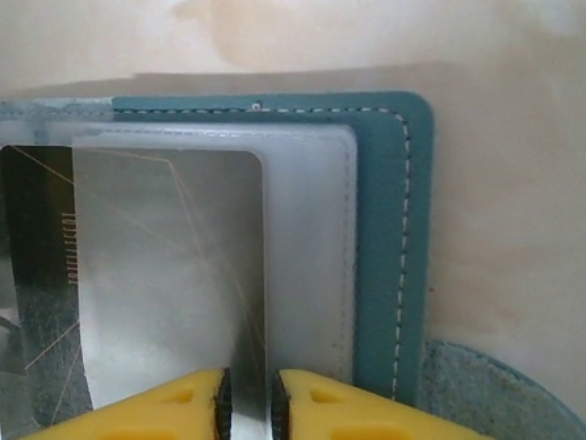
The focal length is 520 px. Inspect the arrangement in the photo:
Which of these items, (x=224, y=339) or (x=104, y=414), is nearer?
(x=104, y=414)

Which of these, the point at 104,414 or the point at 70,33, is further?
the point at 70,33

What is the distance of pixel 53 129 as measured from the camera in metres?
0.097

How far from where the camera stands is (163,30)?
9.4cm

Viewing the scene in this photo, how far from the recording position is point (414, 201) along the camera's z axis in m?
0.083

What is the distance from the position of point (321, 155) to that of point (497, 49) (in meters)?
0.030

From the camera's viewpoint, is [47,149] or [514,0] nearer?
[514,0]

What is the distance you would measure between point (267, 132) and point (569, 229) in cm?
4.8

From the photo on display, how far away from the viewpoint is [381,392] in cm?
9.0

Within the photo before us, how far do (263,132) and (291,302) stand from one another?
1.14 inches

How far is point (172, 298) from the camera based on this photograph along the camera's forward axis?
0.309 ft

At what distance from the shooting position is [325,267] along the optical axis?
0.085 meters

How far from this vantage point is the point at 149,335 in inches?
3.83

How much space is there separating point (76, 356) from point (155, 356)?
0.019 m

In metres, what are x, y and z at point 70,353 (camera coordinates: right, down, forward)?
(-0.046, 0.028, 0.104)

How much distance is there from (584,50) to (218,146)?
0.055 m

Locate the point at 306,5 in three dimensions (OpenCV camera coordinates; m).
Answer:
(0.002, -0.035, 0.084)

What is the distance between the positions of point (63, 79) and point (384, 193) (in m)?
0.070

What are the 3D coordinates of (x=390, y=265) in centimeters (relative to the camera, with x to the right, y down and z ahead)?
(1.6, 0.7, 8.5)

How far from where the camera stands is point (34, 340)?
4.17 inches

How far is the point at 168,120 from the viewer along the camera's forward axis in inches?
3.60
